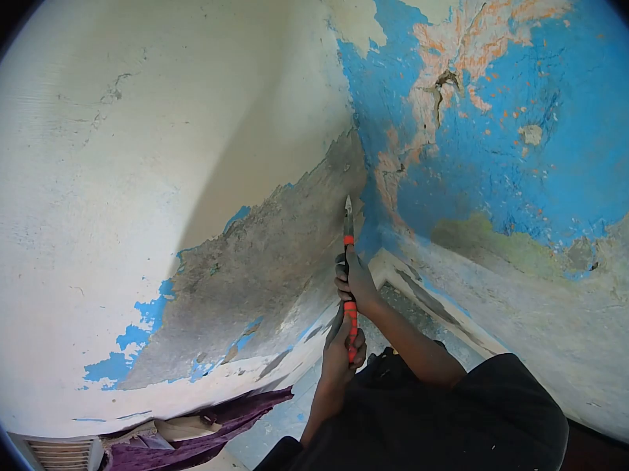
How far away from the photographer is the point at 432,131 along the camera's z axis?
0.827 feet

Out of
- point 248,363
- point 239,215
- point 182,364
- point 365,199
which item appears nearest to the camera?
point 239,215

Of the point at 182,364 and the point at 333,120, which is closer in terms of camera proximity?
the point at 333,120

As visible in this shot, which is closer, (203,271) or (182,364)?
(203,271)

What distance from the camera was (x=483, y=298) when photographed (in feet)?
1.772

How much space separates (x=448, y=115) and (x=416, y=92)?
4.4 cm

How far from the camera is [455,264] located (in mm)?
528

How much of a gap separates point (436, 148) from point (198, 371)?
62.5 cm

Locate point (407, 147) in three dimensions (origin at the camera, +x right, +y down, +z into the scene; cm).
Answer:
(13.6, -13.1, 32.3)

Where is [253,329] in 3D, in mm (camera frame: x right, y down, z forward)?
(-148, 223, 536)

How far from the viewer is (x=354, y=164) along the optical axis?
1.436 feet

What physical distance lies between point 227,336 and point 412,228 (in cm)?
50.2

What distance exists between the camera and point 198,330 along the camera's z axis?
14.36 inches

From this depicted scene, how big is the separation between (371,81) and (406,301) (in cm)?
181.7

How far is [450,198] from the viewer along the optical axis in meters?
0.340

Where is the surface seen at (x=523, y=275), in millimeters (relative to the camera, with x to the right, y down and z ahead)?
(372, 69, 307)

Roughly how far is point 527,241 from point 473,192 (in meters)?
0.113

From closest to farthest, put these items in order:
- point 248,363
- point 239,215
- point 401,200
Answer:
point 239,215, point 401,200, point 248,363

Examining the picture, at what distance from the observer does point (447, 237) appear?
1.512 ft

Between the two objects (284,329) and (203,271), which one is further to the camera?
(284,329)

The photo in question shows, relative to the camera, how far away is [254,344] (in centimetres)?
60.3

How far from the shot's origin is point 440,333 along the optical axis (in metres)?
1.609

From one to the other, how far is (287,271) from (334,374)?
0.748 ft
